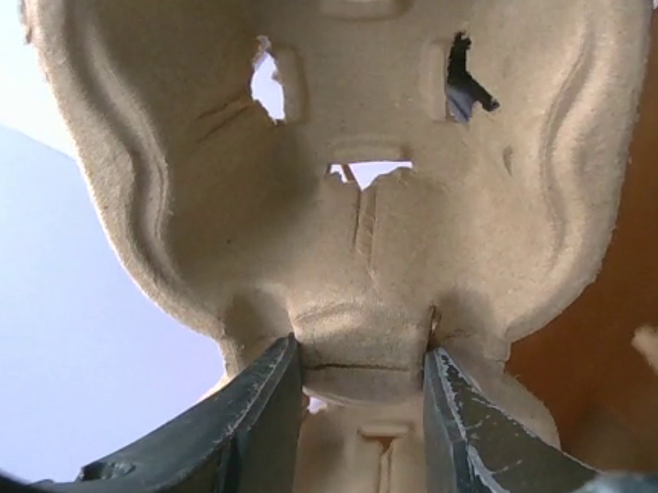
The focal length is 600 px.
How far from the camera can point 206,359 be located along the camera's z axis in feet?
2.470

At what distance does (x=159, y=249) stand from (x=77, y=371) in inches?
23.69

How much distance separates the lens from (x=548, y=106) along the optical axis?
0.104 metres

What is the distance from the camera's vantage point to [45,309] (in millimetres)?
687

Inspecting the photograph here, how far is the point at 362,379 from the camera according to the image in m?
0.141

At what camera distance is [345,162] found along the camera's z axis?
0.488 ft

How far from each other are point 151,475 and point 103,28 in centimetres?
7.5

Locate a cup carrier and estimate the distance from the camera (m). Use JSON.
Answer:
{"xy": [342, 90], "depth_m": 0.138}

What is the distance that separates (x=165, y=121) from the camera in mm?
121

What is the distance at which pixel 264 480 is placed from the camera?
0.103 m

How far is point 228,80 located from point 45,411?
0.601m

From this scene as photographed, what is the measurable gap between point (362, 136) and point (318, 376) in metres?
0.059

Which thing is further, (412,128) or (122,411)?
(122,411)

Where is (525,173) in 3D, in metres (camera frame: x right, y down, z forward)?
(0.039, -0.015, 0.114)

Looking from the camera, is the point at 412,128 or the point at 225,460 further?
the point at 412,128

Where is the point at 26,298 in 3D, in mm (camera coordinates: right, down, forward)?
(-326, 57, 681)

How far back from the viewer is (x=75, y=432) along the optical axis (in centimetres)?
63.6

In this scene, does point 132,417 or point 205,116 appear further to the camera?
point 132,417
